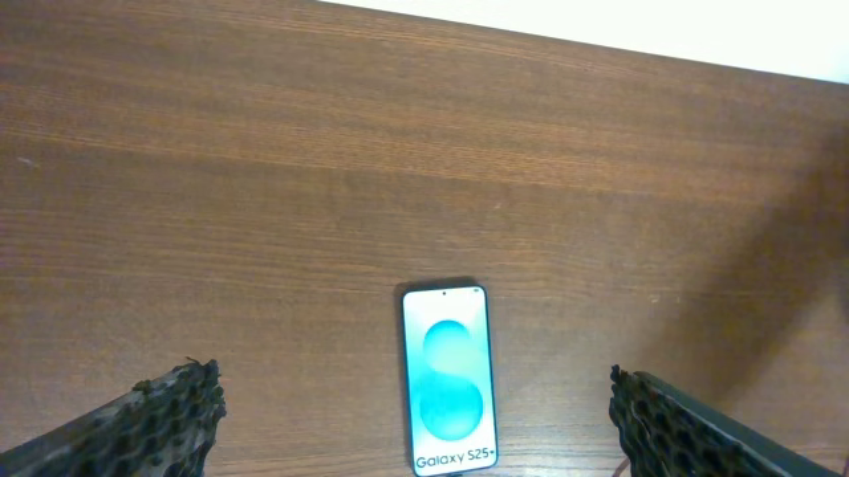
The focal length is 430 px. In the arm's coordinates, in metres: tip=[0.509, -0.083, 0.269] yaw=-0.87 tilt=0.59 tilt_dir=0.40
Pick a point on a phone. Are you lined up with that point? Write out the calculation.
Phone: pixel (446, 312)
Spot straight below the gripper: (360, 311)
Gap right in the picture: about 0.072 m
Gap up in the picture: about 0.000 m
Picture right, in the arm's axes = (cos(yaw), sin(yaw)) = (cos(-0.87), sin(-0.87)) = (0.645, -0.764)
Picture up, in the arm's axes = (-sin(yaw), cos(yaw)) = (0.764, 0.645)
Move = gap right * picture right + gap up * picture up = 0.072 * (0.645, -0.764) + 0.000 * (0.764, 0.645) = (0.046, -0.055) m
New position = tip + move = (0.509, -0.083) + (0.046, -0.055) = (0.555, -0.138) m
Distance to move = sqrt(0.046^2 + (-0.055)^2) = 0.072 m
Lined up (within 0.02 m)? 0.072 >= 0.02, so no
